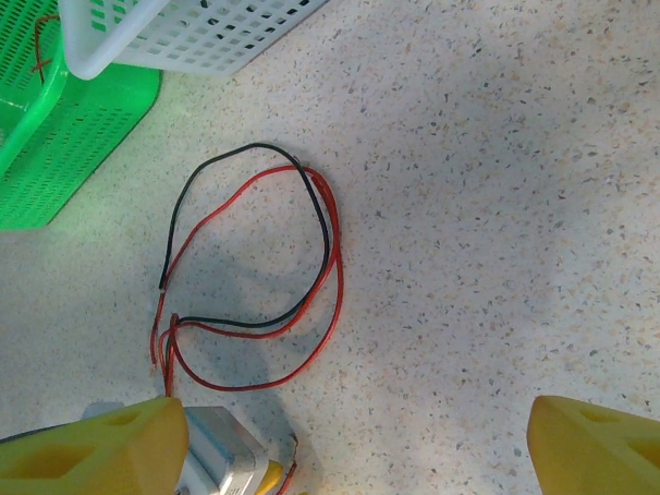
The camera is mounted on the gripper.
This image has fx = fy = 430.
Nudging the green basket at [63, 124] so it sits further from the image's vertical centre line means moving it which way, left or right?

left

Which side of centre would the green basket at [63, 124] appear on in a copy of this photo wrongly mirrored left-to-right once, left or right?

right

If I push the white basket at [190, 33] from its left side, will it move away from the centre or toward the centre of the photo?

toward the centre

